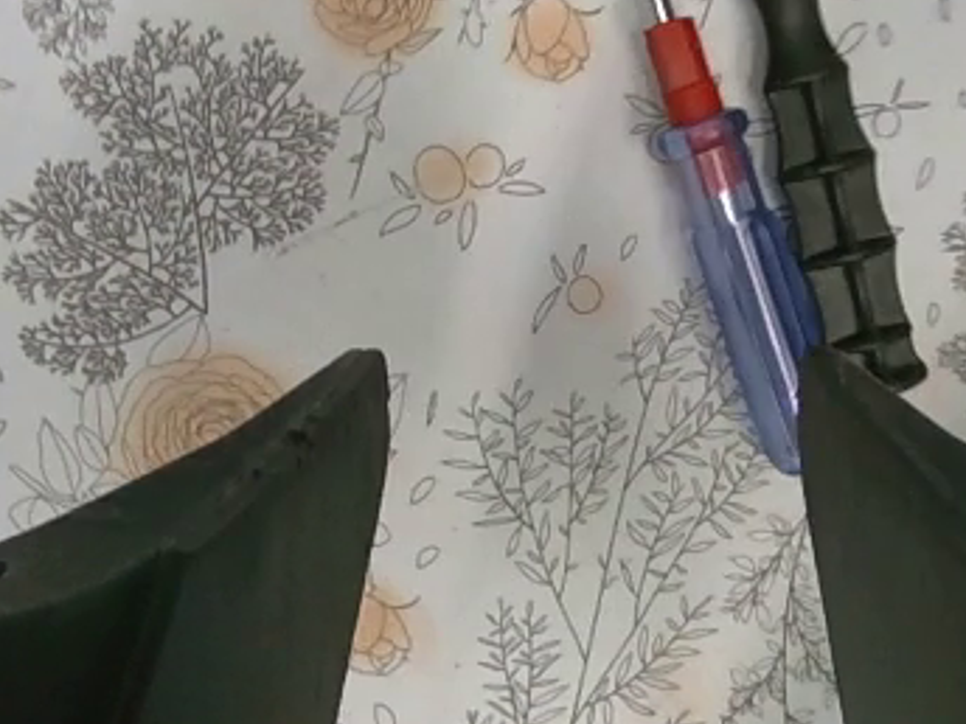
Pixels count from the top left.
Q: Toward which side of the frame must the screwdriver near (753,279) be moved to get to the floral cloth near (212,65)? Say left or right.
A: left
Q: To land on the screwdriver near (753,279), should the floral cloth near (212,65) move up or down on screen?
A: down
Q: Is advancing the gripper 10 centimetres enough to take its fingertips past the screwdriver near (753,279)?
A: Yes.
